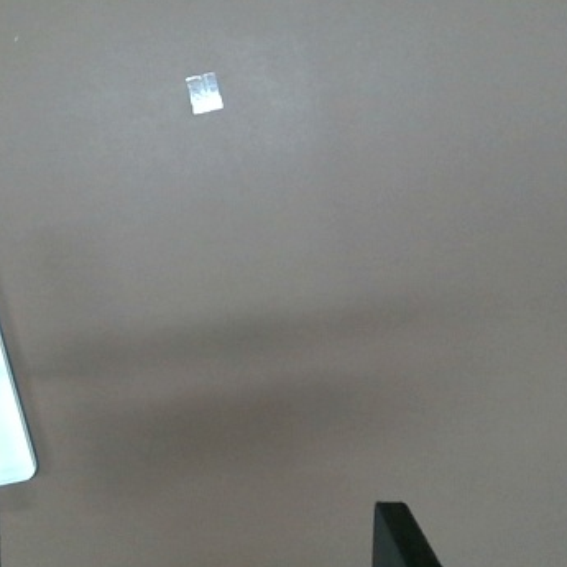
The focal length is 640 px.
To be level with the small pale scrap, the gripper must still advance 14.9 inches.
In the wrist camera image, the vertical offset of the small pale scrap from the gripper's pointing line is 6.8 inches up.
